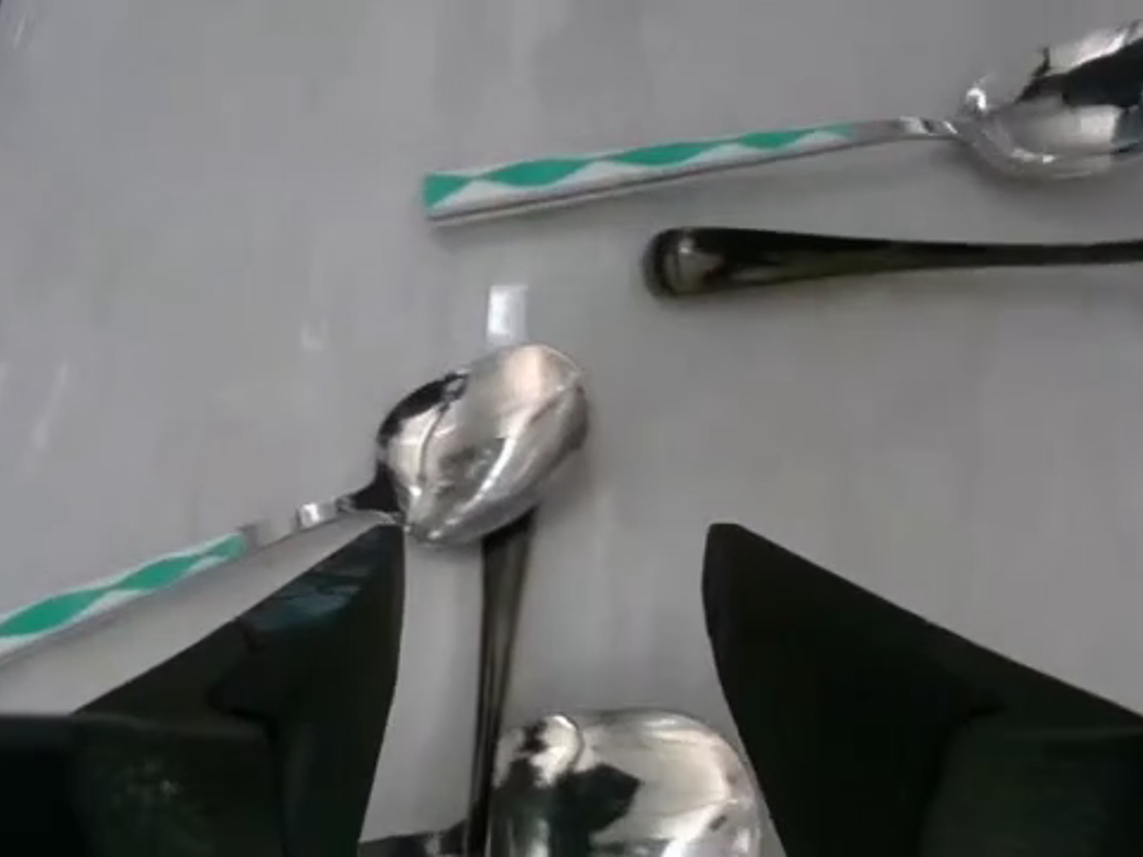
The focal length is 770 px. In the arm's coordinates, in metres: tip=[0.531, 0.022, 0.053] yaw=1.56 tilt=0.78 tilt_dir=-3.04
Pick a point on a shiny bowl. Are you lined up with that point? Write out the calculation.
Shiny bowl: pixel (627, 774)
Spot straight below the gripper: (555, 630)
Gap right in the image ≈ 0.011 m
Gap up in the image ≈ -0.026 m
Image right, in the arm's axes = (cos(yaw), sin(yaw)) = (cos(1.56), sin(1.56)) = (0.011, 1.000)
Image up, in the arm's axes = (-sin(yaw), cos(yaw)) = (-1.000, 0.011)
Move = gap right × image right + gap up × image up = 0.011 × (0.011, 1.000) + (-0.026) × (-1.000, 0.011) = (0.026, 0.011) m
Goal = tip + move = (0.531, 0.022) + (0.026, 0.011) = (0.557, 0.033) m
Length of the move = √(0.026² + 0.011²) = 0.028 m
Lined up (within 0.02 m)? 0.028 ≥ 0.02, so no
